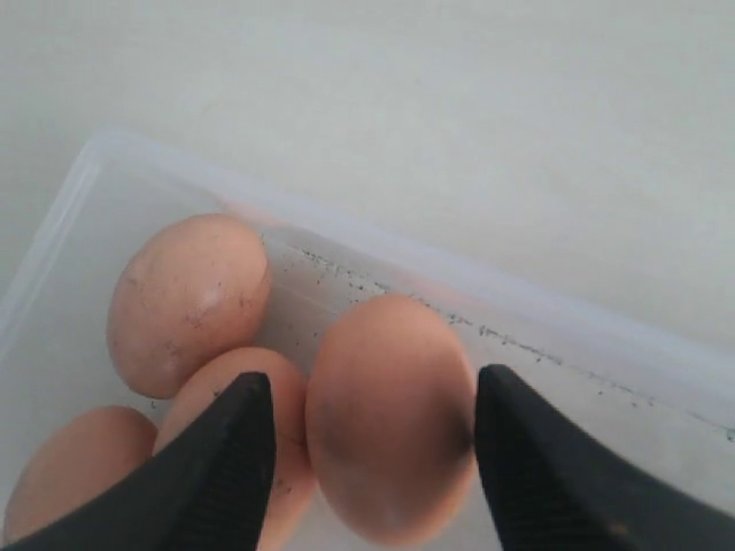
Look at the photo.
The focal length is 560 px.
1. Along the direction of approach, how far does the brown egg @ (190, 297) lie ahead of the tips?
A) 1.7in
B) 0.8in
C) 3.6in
A) 1.7in
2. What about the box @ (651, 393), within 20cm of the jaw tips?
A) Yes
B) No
A) Yes
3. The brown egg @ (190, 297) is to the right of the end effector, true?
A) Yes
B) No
B) No
